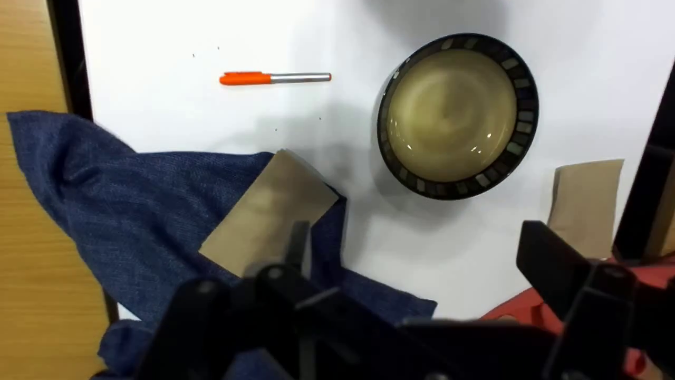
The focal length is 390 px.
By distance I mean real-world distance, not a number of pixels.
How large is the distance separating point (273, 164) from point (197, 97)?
0.127m

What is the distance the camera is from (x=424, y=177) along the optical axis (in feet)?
1.677

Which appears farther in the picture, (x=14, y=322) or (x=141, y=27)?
(x=14, y=322)

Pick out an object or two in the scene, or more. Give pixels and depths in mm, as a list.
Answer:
- blue cloth (147,195): 506 mm
- bowl (457,115): 513 mm
- brown sheet (271,210): 513 mm
- desk (142,37): 462 mm
- wooden table (36,237): 528 mm

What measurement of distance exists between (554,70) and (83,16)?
0.588 m

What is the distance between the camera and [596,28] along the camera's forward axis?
0.500m

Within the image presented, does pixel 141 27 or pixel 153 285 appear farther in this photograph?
pixel 153 285

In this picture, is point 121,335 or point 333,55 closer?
point 333,55

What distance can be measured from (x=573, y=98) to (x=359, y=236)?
1.154 feet

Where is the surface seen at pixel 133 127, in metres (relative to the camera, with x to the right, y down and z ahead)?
(-0.266, -0.082, 0.496)

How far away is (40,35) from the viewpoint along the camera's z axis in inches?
17.69

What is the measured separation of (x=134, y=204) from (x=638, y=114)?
0.700 meters

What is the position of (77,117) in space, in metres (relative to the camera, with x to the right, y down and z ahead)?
(-0.322, -0.091, 0.474)

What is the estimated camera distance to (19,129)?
1.553 ft

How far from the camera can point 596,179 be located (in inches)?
22.55

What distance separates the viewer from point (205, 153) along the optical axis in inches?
20.02

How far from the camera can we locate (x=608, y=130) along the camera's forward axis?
55.0 cm

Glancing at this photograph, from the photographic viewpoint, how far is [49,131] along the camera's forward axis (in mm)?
470
